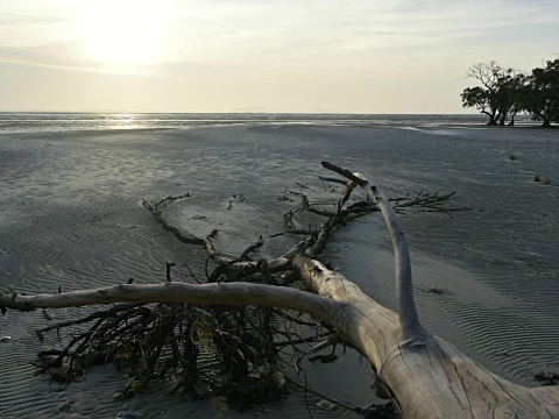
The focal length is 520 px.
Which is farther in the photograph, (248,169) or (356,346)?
(248,169)

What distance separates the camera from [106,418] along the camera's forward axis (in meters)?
3.48

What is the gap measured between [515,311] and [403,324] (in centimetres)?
356

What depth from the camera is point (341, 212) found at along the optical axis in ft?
22.5

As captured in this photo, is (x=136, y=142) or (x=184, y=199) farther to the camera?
(x=136, y=142)

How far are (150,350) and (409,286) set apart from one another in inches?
83.9

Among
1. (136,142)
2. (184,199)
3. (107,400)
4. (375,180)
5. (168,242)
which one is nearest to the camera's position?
(107,400)

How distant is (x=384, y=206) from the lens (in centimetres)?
388

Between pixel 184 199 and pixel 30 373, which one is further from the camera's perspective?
pixel 184 199

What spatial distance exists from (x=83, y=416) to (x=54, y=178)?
37.6 feet

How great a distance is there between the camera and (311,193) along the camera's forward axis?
12.8m

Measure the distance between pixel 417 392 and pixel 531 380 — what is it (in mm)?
2356

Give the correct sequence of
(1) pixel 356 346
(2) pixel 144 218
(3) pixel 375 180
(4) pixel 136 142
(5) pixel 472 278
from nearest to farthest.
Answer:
1. (1) pixel 356 346
2. (5) pixel 472 278
3. (2) pixel 144 218
4. (3) pixel 375 180
5. (4) pixel 136 142

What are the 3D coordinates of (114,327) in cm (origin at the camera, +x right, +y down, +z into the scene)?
(-130, 93, 403)

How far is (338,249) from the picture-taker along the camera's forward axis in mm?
7894

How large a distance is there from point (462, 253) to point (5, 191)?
32.4 ft

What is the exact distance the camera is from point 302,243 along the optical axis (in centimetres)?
527

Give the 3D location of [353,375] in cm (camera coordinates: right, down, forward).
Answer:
(58, 131, 411)

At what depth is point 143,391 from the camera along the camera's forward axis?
3753 mm

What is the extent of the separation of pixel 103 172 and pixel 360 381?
12.6 m

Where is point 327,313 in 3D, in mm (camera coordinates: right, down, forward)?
(295, 639, 3180)

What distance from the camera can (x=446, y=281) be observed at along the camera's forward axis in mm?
6643

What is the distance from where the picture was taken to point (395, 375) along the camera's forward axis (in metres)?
2.51
